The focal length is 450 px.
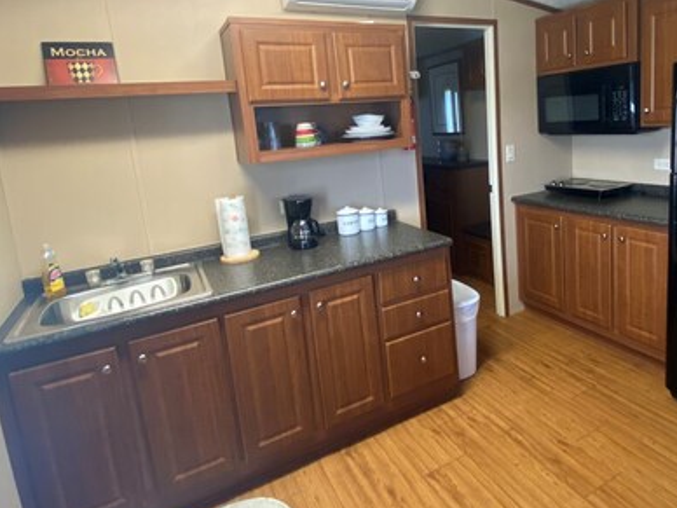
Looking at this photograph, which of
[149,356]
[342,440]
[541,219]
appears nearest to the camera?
[149,356]

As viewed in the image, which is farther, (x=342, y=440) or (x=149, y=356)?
(x=342, y=440)

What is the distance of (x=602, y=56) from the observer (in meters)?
2.38

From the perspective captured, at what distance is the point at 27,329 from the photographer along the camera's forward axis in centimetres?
187

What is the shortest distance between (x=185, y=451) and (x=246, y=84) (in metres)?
1.52

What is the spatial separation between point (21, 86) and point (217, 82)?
29.1 inches

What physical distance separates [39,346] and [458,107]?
10.9ft

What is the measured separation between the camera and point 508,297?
3.25 metres

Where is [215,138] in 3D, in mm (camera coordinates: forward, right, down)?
(2320, -587, -594)

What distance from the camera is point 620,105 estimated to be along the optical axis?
2.35 m

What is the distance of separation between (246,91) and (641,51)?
2.17 metres

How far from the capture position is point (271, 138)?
2188 mm

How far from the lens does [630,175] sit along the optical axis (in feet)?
9.06

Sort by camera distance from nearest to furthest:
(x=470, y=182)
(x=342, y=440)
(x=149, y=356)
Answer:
1. (x=149, y=356)
2. (x=342, y=440)
3. (x=470, y=182)

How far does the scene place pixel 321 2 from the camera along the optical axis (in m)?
2.21

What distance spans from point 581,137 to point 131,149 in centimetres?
293

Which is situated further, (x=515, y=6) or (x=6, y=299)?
(x=515, y=6)

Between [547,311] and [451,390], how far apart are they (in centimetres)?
114

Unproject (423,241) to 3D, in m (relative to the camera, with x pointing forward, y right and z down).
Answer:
(2.24, 0.44, -0.07)

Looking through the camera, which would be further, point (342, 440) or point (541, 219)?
point (541, 219)

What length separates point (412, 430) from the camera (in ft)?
7.69

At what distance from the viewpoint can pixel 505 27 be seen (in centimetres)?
270

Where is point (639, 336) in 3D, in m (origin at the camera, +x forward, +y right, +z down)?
(2.43, 1.76, 0.47)
